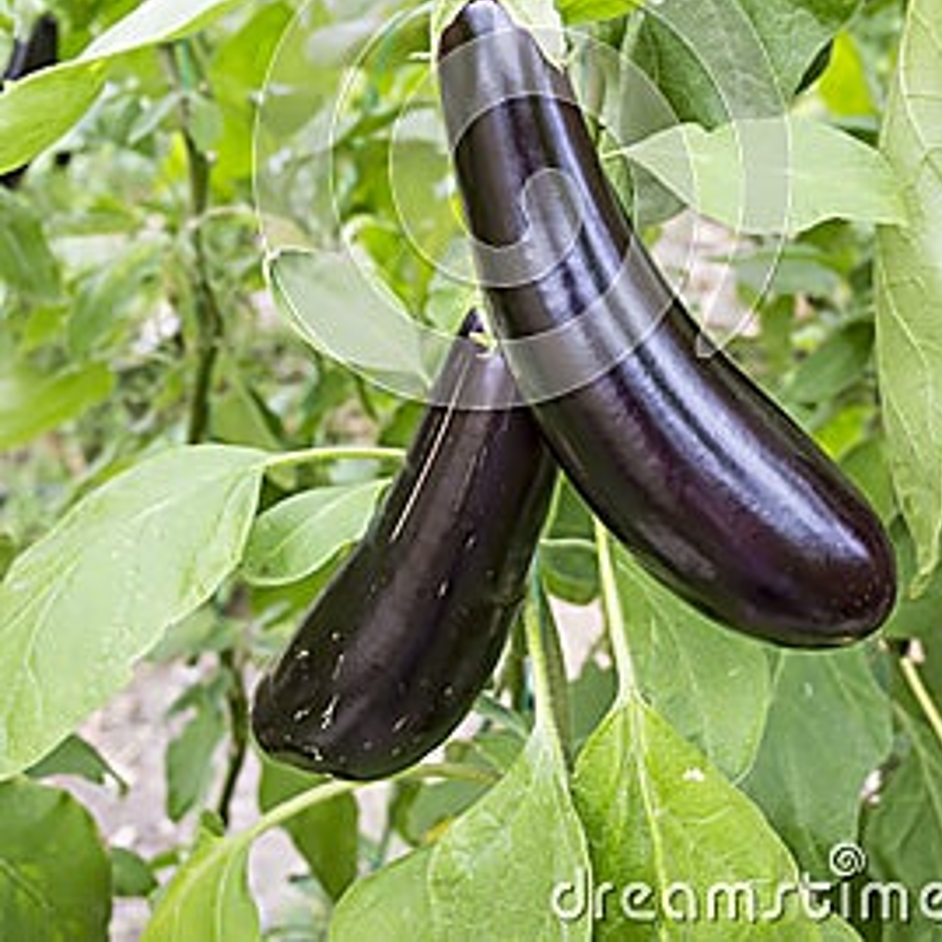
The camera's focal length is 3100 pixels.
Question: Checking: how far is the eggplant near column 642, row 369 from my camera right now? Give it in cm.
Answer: Around 79.4 centimeters.

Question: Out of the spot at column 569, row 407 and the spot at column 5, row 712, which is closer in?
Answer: The spot at column 569, row 407, by the look of it.

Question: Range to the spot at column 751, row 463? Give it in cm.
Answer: The camera is 79.1 centimeters from the spot at column 751, row 463.

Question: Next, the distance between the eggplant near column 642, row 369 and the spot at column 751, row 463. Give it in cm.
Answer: I'd say 3.7 centimeters.

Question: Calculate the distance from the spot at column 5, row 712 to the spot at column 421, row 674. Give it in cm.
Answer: About 16.9 centimeters, straight-line.

